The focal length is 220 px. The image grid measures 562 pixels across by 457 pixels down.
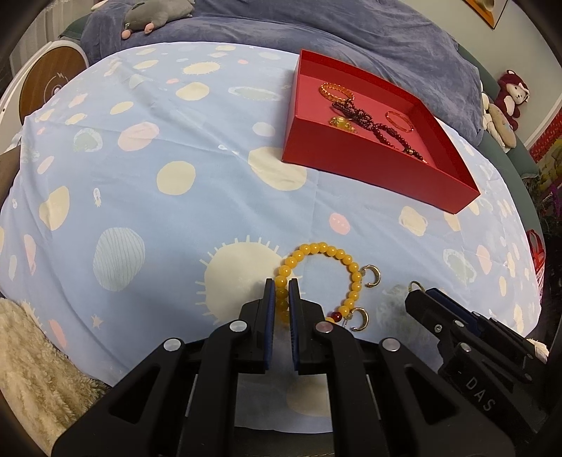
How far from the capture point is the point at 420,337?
136mm

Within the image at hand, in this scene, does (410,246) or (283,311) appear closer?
(283,311)

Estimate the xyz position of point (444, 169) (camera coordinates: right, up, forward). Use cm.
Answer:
(24.0, 8.7, 24.4)

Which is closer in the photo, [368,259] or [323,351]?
[323,351]

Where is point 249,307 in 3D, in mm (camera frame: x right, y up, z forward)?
(-14, -36, 94)

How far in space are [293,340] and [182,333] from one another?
73 millimetres

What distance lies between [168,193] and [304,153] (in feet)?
0.378

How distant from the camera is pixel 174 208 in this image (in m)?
0.144

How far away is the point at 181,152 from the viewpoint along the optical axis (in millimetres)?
168

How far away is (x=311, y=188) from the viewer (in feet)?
0.587

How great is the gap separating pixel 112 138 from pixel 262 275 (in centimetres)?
20.8

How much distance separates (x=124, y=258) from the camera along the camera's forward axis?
118mm

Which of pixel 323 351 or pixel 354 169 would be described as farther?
pixel 354 169

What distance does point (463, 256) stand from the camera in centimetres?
19.0

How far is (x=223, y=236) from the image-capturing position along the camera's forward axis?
143 millimetres

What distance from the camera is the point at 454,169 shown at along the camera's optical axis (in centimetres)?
22.2

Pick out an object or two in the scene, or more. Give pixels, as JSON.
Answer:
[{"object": "cream fleece", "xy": [31, 366]}, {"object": "yellow bead bracelet", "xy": [326, 250]}]

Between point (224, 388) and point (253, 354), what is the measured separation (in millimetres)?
21
